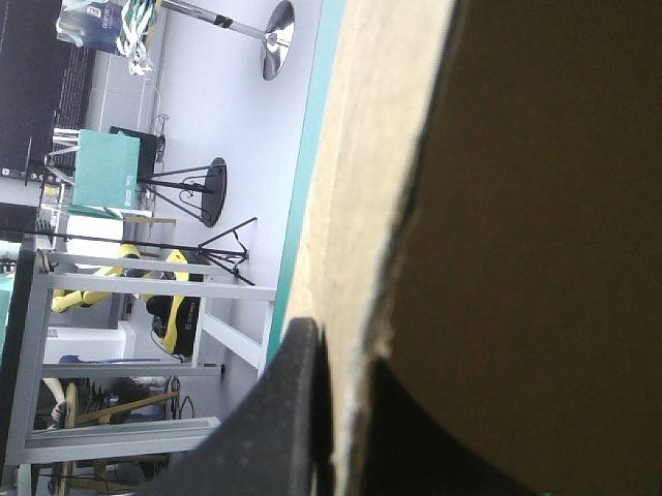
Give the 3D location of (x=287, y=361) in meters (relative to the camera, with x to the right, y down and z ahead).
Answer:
(-0.007, 0.026, 0.095)

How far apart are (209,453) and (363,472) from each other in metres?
0.020

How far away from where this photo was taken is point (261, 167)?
2.097 m

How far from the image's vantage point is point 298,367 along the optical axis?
0.092 meters

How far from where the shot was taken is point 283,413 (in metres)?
0.078

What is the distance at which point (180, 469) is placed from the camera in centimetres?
6.3

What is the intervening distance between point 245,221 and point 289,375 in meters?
2.004

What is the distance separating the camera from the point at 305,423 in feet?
0.249

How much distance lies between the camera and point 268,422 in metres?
0.075

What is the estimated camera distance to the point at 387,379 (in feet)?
0.290

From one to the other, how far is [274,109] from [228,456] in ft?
6.739

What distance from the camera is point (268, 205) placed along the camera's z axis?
2010mm

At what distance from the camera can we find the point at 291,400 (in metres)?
0.082

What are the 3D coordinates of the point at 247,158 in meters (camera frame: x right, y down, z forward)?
(-0.345, -0.279, 2.227)

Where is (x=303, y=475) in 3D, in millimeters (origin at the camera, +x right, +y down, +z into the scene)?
(-3, 30, 62)
